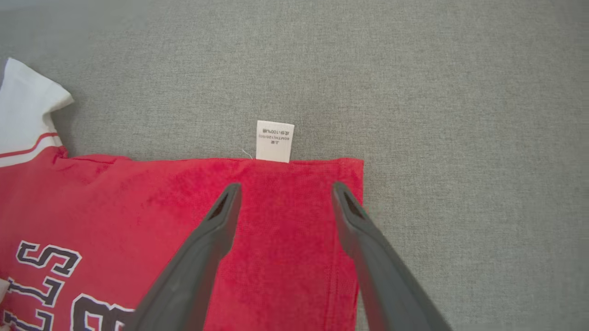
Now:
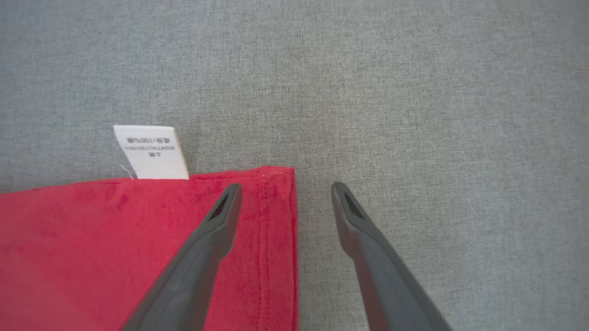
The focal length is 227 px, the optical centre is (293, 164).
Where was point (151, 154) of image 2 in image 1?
[272, 142]
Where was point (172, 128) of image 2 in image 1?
[293, 125]
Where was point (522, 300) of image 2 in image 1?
[532, 278]
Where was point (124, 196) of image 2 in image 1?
[244, 169]
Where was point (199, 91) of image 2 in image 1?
[296, 105]
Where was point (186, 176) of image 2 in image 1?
[287, 160]
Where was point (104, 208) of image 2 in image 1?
[229, 176]
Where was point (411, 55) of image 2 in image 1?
[447, 92]
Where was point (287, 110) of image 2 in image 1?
[358, 122]
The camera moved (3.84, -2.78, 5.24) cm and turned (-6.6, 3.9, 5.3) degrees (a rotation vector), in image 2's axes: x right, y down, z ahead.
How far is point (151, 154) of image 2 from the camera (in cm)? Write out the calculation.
In image 1: (272, 142)
Lens distortion: small
Without the rotation = (272, 142) rotated by (6.6, -3.9, -5.3) degrees = (253, 118)
Disparity in x = 253 − 151 = 102 px
Pixels from centre = 253 − 293 = -40 px
Depth = (focal length × move right − pixels from centre × move ahead) / disparity = (227 × 3.84 − (-40) × 5.24) / 102 = (871.68 − (-209.6)) / 102 = 1081.28 / 102 = 10.6 cm
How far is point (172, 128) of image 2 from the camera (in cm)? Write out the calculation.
In image 1: (293, 125)
Lens distortion: small
Without the rotation = (293, 125) rotated by (6.6, -3.9, -5.3) degrees = (272, 98)
Disparity in x = 272 − 172 = 100 px
Pixels from centre = 272 − 293 = -21 px
Depth = (focal length × move right − pixels from centre × move ahead) / disparity = (227 × 3.84 − (-21) × 5.24) / 100 = (871.68 − (-110.04)) / 100 = 981.72 / 100 = 9.8 cm
